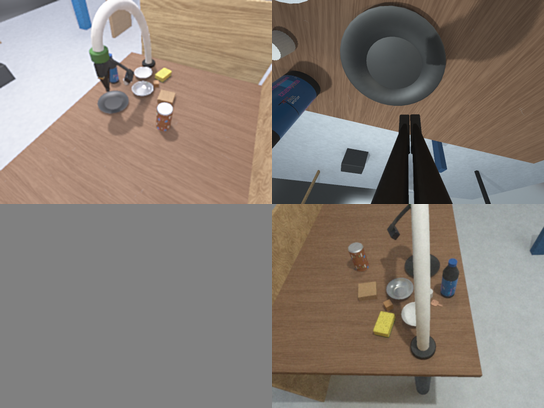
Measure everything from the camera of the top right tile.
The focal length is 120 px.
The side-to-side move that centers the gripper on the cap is 175 mm to the left.
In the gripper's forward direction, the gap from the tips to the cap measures 96 mm.
